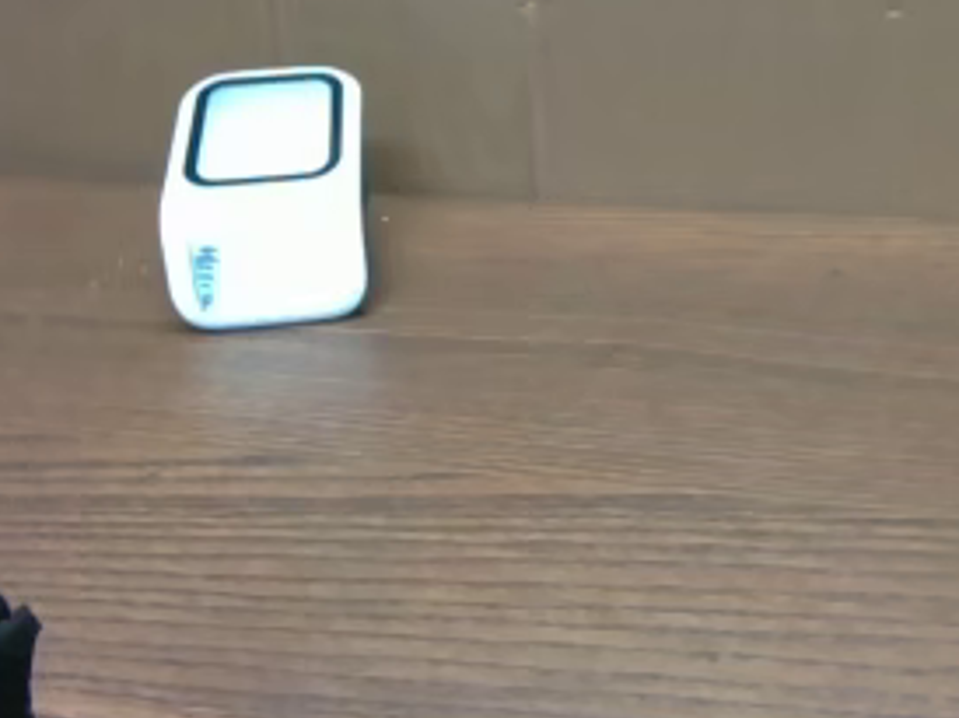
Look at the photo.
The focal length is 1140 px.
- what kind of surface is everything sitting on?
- a brown wood-grain surface
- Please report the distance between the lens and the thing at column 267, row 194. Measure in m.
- 0.517 m
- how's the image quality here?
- it's a bit blurry, and the brightest parts look washed out.
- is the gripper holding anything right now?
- no, it doesn't look like the gripper is holding or touching anything.
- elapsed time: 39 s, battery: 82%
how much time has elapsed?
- 39 seconds have elapsed.
